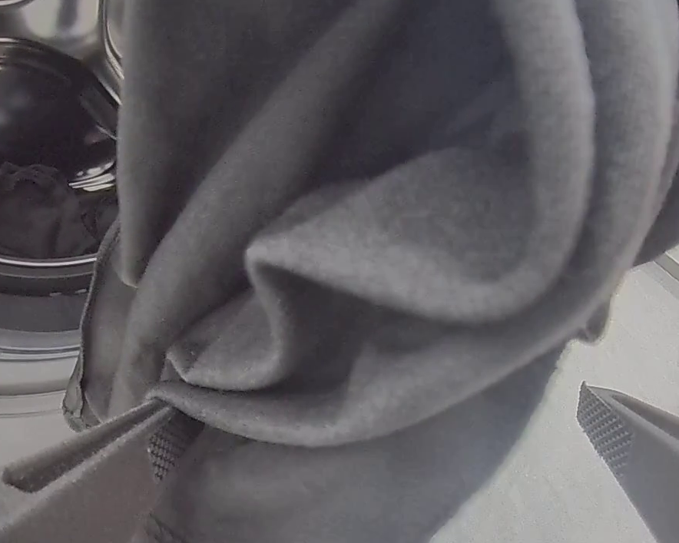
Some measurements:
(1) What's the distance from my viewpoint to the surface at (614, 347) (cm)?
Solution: About 115.5 cm.
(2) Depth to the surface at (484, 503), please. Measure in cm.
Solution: About 62.7 cm.
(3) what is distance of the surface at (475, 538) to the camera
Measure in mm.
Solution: About 575 mm.
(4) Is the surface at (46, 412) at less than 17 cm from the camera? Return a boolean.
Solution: False
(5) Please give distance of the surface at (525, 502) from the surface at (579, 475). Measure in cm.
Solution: About 18.2 cm.
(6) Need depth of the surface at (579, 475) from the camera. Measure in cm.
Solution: About 72.7 cm.
